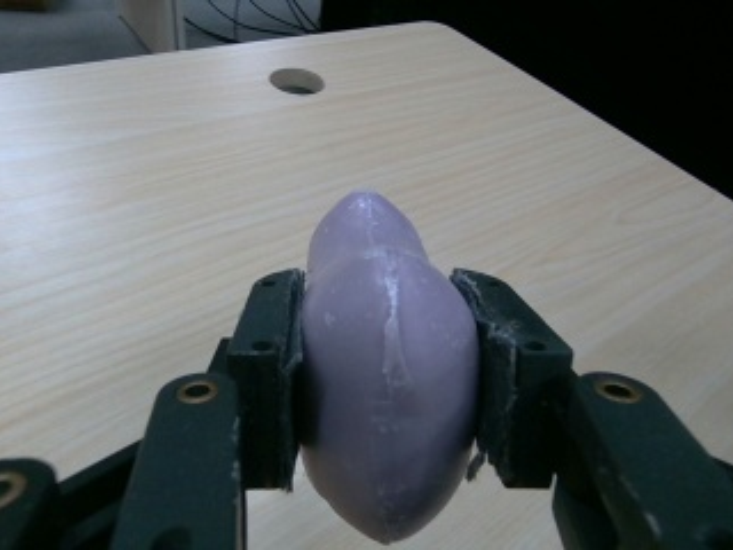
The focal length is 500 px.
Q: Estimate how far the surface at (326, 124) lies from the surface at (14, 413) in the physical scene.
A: Around 12.0 inches, point to point.
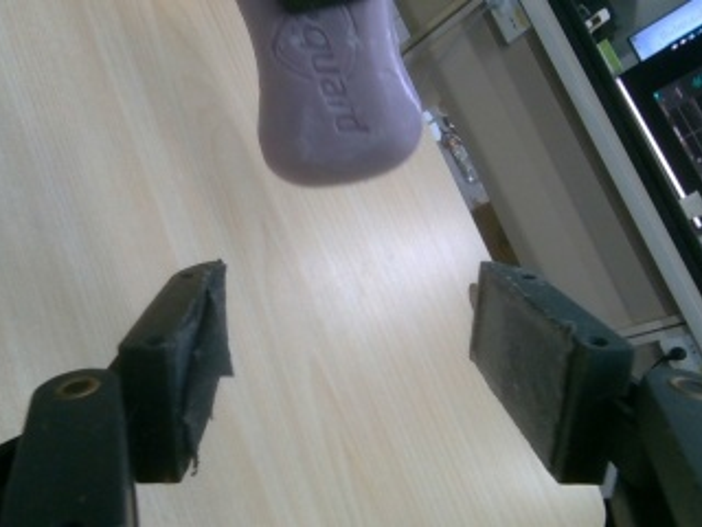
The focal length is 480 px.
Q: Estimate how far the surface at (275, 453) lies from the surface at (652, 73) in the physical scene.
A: Around 48.4 inches, point to point.
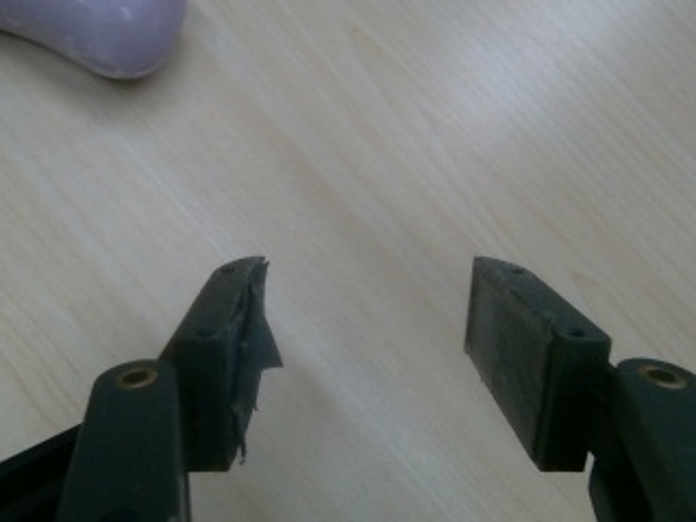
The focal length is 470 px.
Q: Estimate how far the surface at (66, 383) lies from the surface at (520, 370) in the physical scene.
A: Around 4.7 inches, point to point.
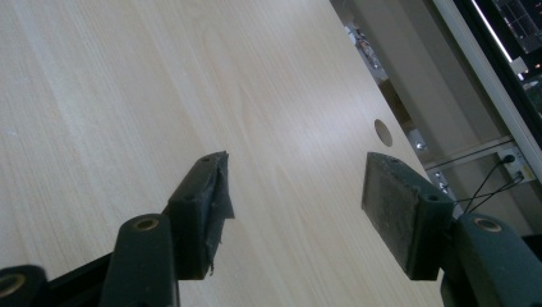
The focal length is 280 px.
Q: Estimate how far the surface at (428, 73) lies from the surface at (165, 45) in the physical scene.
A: Around 76.2 inches, point to point.
